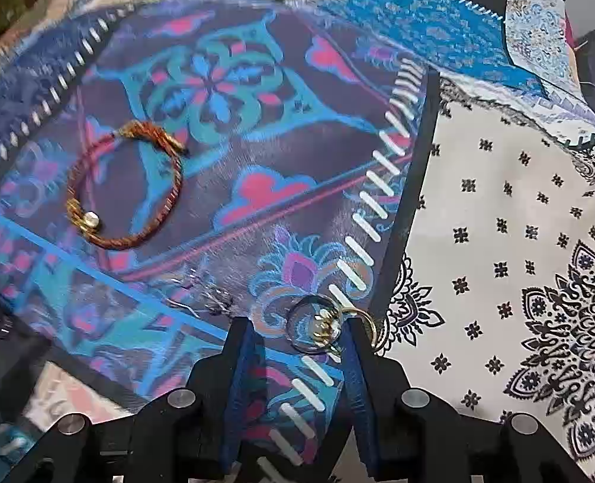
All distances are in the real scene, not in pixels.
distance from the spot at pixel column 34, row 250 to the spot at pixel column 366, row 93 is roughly 17.2 cm
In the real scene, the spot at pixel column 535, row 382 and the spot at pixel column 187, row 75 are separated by 20.7 cm, point to point.
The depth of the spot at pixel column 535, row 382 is 10.7 cm.
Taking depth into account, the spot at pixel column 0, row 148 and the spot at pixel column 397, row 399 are 23.5 cm apart.
